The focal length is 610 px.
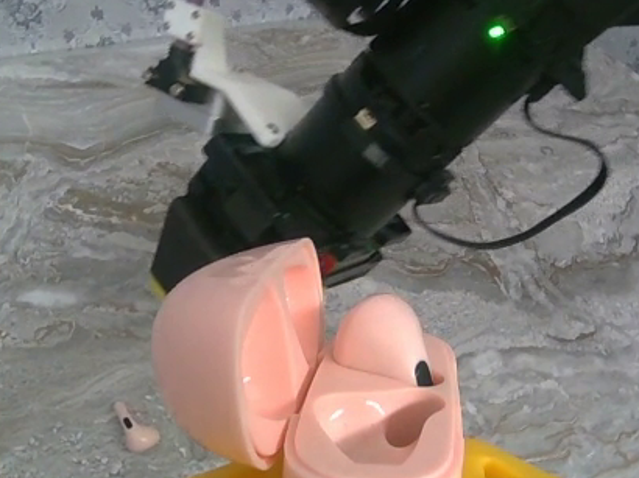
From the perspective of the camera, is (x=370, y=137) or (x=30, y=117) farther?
(x=30, y=117)

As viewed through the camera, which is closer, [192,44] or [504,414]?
[192,44]

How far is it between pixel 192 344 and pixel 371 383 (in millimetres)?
25

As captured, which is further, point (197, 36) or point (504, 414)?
point (504, 414)

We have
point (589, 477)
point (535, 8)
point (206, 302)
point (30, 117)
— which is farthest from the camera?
point (30, 117)

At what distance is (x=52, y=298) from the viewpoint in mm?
377

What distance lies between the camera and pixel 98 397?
0.337 m

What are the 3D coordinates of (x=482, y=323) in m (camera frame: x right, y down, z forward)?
(0.111, 0.057, 0.409)

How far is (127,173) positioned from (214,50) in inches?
8.45

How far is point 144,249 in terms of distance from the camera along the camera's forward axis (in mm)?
412

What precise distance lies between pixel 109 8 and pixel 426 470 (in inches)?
23.81

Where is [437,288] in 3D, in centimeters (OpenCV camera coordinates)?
(8.3, 3.5, 42.5)

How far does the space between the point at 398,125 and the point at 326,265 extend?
0.200 feet

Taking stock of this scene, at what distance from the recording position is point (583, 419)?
36.8 centimetres

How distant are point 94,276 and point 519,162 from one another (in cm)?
36.8

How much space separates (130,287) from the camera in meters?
0.390

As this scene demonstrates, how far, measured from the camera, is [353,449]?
7.3cm

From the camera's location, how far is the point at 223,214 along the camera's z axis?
248mm

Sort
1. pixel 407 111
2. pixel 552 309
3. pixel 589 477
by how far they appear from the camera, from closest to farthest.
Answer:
pixel 407 111 → pixel 589 477 → pixel 552 309

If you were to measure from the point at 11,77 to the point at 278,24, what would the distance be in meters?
0.265

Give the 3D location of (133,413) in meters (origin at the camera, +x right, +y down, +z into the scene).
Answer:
(-0.100, 0.094, 0.333)

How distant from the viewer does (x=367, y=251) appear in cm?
26.8

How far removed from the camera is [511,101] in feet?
0.732
